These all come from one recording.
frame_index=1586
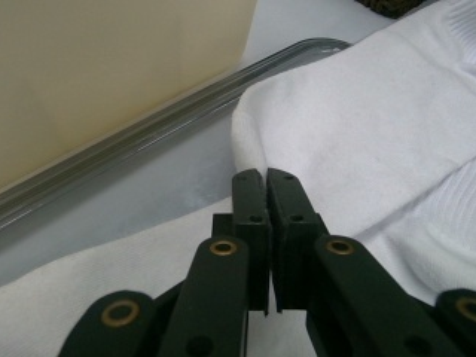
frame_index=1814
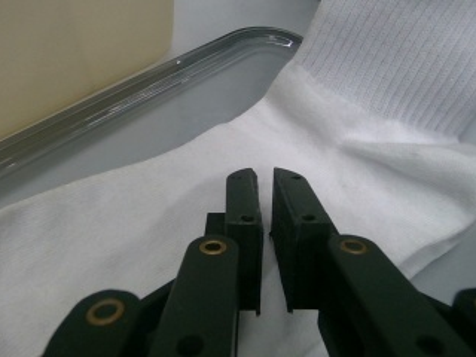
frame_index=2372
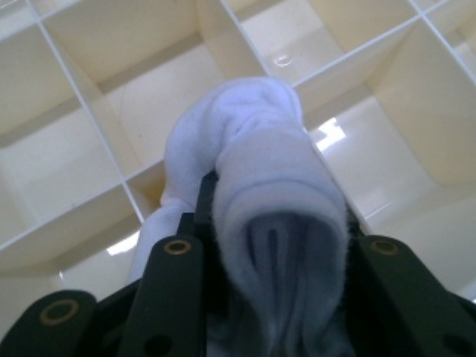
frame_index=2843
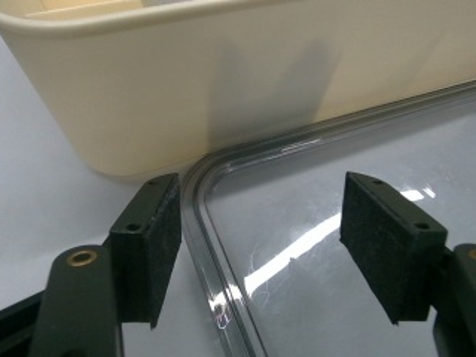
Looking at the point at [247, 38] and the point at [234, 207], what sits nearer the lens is the point at [247, 38].
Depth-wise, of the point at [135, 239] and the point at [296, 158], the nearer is the point at [135, 239].
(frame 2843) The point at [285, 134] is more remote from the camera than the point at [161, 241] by 86 millimetres.
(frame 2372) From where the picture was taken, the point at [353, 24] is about 143 millimetres away.
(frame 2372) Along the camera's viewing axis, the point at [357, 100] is 155 millimetres out.
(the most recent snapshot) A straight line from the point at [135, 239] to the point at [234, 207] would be 77 millimetres long.
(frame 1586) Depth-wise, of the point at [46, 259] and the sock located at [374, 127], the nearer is the point at [46, 259].
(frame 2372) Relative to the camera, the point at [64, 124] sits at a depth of 148 millimetres.
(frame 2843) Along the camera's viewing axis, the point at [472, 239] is 139 millimetres out.
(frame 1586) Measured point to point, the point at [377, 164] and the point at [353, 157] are 10 millimetres apart.
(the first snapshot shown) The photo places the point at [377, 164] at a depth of 131 millimetres.
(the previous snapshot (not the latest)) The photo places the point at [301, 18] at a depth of 161 millimetres.
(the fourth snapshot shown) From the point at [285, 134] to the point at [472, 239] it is 93 millimetres.
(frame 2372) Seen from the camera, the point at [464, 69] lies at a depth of 109 millimetres.
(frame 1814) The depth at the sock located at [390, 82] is 117 millimetres.
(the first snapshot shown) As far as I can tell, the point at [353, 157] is 133 millimetres from the camera.
